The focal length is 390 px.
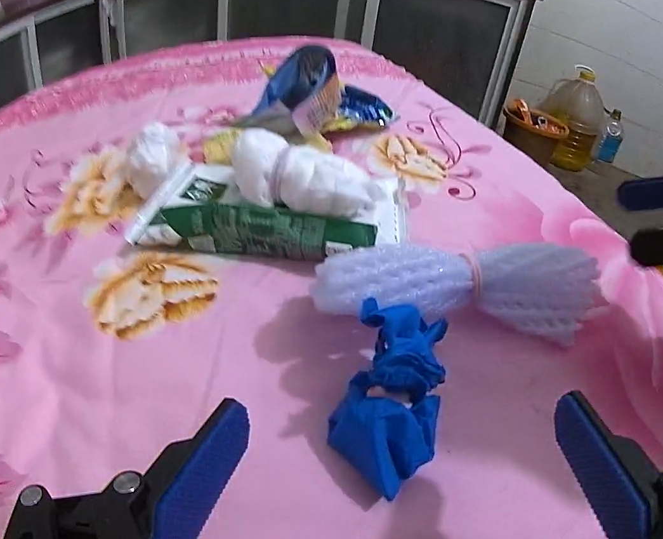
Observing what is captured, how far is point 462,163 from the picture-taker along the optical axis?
0.338m

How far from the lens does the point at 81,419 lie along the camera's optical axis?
14.7 centimetres

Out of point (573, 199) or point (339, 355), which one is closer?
point (339, 355)

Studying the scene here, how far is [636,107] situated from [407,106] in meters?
1.856

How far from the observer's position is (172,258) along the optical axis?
0.737ft

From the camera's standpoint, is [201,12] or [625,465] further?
[201,12]

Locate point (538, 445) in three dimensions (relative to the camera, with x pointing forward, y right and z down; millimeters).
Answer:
(144, 90, 79)

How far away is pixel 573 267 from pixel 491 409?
83 mm

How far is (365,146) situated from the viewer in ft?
1.121

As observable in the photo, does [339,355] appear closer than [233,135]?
Yes

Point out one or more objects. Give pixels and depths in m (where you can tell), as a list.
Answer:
- pink flowered tablecloth (53, 368)
- white foam net (459, 286)
- crumpled blue glove (396, 406): 0.127 m
- oil jug (577, 120): 1.420 m

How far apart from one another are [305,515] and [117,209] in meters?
0.244

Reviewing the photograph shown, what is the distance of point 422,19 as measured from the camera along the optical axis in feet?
3.604

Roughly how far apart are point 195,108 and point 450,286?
36.3cm

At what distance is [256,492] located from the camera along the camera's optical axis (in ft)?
0.429

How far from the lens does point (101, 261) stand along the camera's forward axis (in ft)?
0.726

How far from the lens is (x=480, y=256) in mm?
188

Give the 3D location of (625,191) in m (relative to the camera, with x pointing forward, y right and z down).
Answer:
(0.166, 0.158, -0.046)
